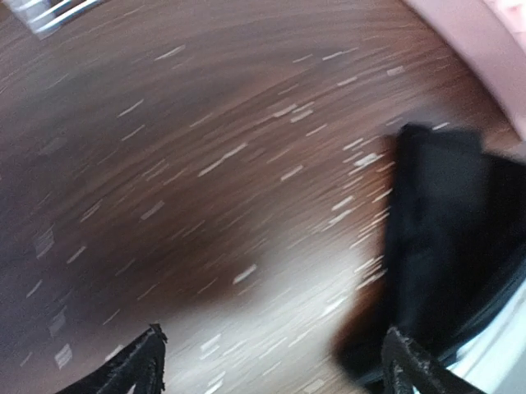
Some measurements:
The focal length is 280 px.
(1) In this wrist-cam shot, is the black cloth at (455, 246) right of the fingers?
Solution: Yes.
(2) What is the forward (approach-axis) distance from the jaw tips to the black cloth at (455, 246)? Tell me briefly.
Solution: 3.5 inches from the fingertips.
